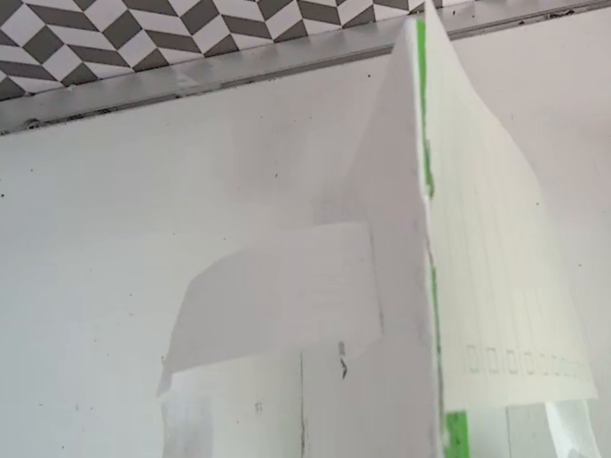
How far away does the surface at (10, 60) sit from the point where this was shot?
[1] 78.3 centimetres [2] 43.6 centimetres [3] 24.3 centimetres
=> 2
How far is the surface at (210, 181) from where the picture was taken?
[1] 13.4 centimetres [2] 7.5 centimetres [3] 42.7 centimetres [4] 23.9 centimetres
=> 3
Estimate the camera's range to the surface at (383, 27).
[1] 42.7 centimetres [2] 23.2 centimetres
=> 1
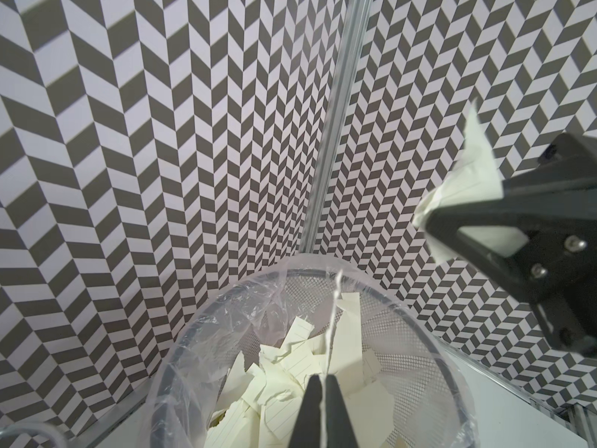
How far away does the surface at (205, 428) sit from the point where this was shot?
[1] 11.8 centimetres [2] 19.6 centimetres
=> 2
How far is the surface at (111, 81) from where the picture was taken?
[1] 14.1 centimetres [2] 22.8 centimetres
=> 2
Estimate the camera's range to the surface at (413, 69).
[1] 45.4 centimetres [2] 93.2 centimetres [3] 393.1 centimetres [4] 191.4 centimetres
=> 1
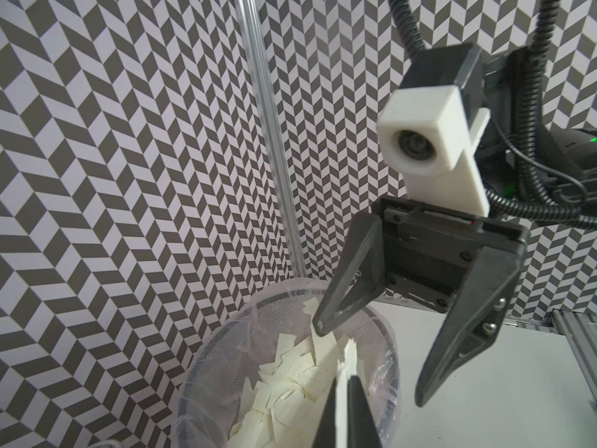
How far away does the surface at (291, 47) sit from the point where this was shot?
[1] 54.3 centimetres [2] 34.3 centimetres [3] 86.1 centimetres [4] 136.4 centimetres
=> 1
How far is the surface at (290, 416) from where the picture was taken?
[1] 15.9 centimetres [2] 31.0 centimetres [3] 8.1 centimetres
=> 2
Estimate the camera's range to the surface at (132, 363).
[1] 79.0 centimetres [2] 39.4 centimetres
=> 2
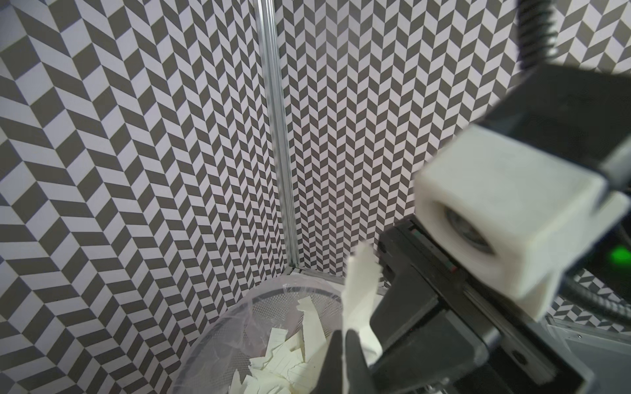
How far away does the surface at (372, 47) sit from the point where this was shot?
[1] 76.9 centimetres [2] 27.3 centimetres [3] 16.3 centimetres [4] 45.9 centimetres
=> 4
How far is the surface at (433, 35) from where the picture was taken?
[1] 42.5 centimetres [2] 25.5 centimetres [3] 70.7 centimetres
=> 1
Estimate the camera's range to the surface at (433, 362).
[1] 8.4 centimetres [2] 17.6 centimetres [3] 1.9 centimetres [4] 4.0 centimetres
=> 1
